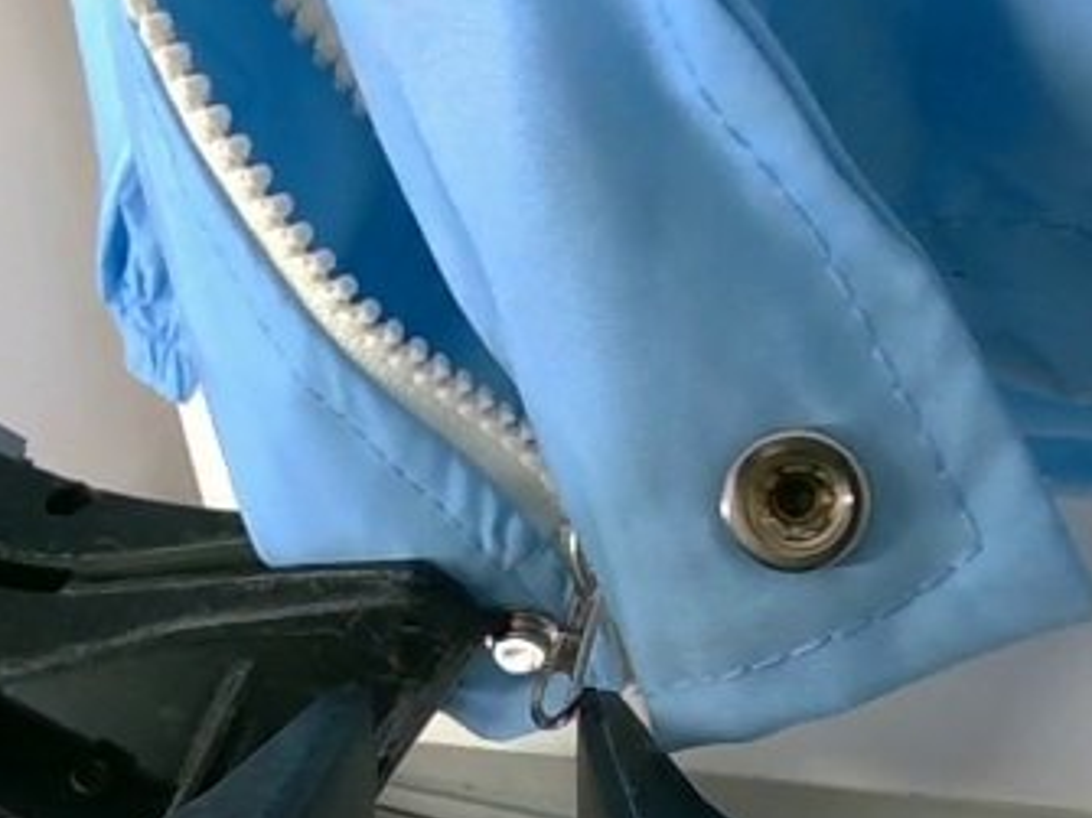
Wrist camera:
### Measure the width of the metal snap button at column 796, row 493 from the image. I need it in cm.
1.2 cm

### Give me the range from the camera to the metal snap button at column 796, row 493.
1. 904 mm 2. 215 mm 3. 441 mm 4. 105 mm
4.

